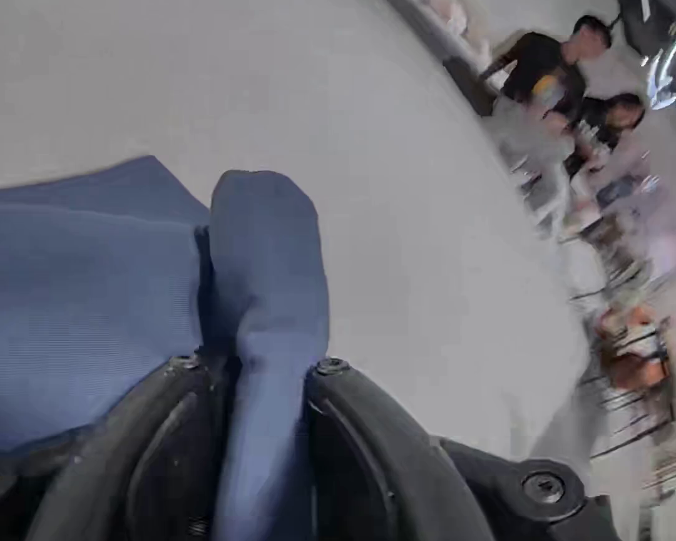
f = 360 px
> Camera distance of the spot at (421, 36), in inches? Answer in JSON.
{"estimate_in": 72.5}
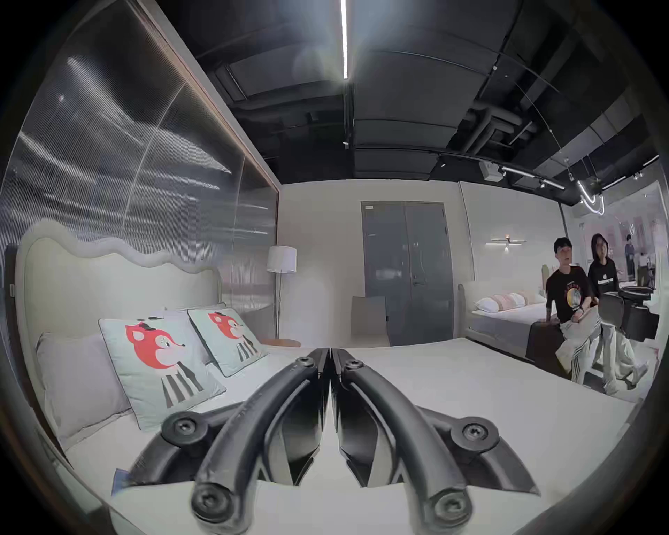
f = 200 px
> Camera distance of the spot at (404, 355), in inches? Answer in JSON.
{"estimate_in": 43.4}
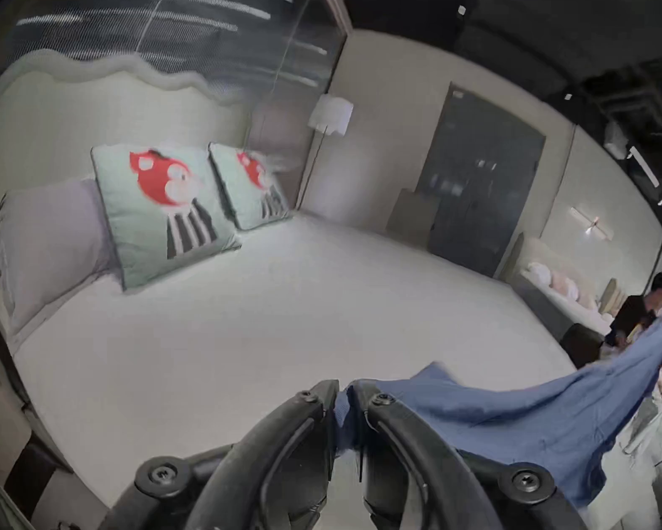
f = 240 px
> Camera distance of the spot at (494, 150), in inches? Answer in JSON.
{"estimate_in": 88.7}
